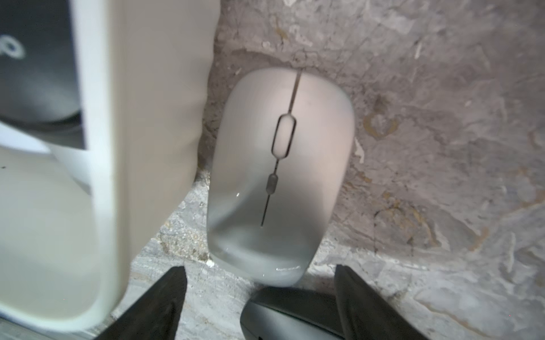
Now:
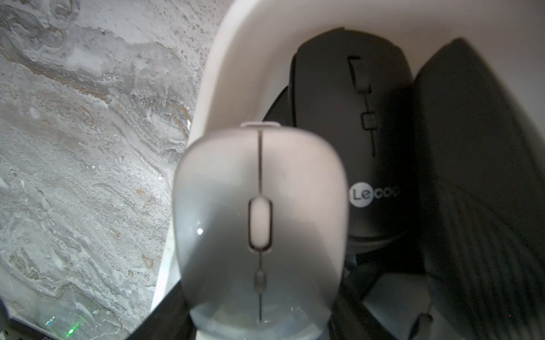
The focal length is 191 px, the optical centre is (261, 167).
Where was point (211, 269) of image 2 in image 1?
moved
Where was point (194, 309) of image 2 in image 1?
moved
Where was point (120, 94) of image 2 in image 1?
out of view
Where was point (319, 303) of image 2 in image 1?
moved
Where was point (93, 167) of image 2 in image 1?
out of view
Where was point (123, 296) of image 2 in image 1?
out of view
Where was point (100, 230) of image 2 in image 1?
out of view
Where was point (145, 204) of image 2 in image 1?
out of view
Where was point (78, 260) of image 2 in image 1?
out of view
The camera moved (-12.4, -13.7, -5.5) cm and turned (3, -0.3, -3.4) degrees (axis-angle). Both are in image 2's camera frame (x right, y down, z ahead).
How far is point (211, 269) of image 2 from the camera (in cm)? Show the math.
Same point in image 1: it moved, so can't triangulate
Estimated depth ≈ 6.3 cm
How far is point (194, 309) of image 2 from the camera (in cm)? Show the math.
Same point in image 1: it moved, so can't triangulate
Estimated depth ≈ 6.7 cm
